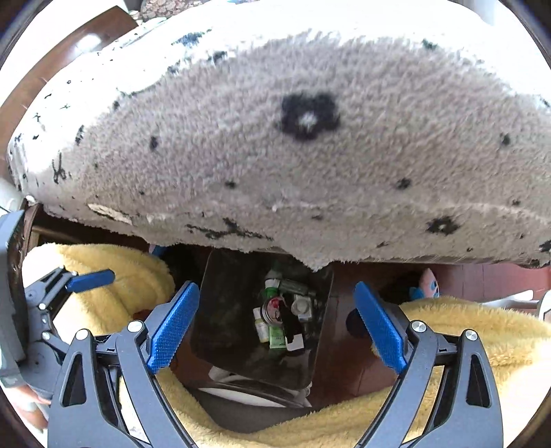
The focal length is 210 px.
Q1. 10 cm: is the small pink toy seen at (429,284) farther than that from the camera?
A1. Yes

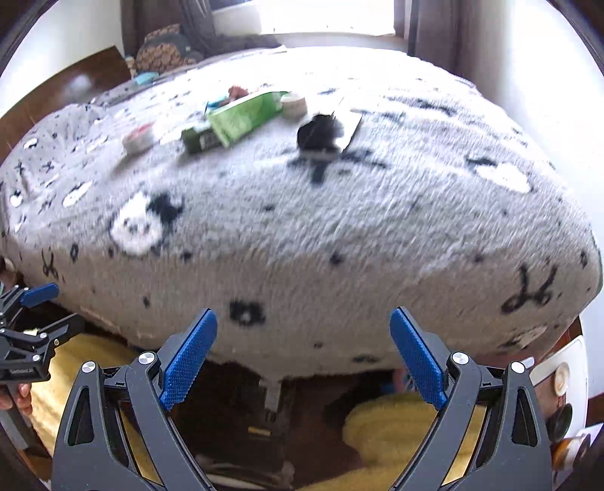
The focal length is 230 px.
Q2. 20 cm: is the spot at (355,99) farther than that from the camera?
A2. Yes

